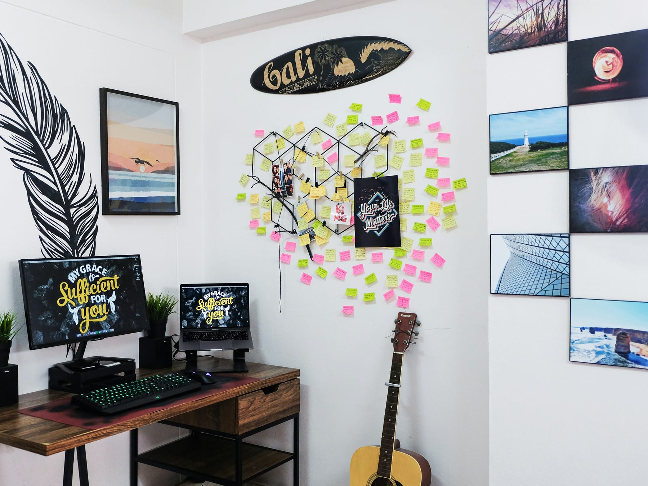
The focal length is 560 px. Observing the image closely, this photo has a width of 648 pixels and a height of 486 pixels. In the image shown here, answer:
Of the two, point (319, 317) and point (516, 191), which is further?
point (319, 317)

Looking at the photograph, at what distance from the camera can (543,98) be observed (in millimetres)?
2024

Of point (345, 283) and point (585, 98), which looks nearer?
point (585, 98)

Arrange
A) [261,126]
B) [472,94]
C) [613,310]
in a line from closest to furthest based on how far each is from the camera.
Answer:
[613,310] → [472,94] → [261,126]

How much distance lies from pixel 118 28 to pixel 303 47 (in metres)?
0.92

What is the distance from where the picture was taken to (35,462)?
237 cm

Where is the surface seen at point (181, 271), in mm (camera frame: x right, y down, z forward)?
(-794, 156, 3096)

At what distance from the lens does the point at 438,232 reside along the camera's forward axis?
98.2 inches

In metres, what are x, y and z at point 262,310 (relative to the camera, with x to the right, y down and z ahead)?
(-0.33, 0.37, 3.03)

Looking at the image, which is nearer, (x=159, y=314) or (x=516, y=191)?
(x=516, y=191)

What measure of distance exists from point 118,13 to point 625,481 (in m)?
2.92

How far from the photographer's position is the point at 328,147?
9.12 feet

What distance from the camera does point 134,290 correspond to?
257cm

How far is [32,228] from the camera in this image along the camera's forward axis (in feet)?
7.80

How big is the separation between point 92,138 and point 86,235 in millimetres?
462

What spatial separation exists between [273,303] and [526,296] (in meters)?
1.37

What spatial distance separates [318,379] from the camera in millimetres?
2830

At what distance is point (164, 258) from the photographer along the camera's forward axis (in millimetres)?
2995

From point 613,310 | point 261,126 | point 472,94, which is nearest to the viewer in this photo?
point 613,310

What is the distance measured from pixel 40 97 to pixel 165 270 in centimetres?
105

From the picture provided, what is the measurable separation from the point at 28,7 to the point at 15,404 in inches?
64.8

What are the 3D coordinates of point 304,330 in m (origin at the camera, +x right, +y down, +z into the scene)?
(-0.10, 0.45, 2.88)

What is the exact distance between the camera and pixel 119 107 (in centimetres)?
273
